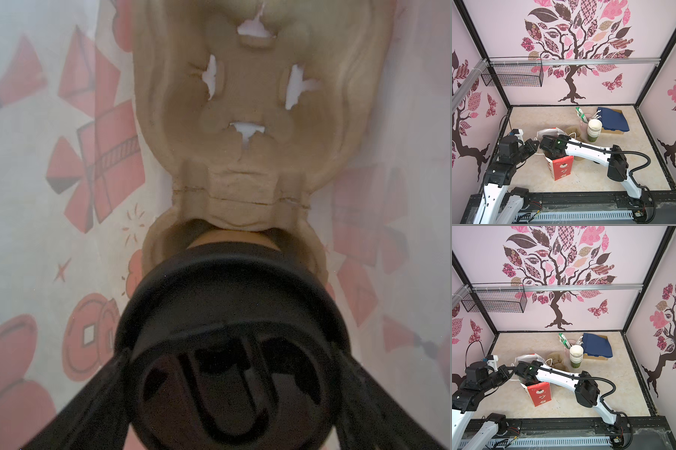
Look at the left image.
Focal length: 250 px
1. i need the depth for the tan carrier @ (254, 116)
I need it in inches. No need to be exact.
5 inches.
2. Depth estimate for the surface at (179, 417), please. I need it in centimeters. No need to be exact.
8 centimeters.
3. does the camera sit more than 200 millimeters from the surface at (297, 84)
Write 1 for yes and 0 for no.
0
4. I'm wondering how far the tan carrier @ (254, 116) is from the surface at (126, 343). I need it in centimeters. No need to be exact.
12 centimeters.
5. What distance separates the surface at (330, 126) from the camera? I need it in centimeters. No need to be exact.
12 centimeters.
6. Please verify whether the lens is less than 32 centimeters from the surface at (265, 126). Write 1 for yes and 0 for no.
1
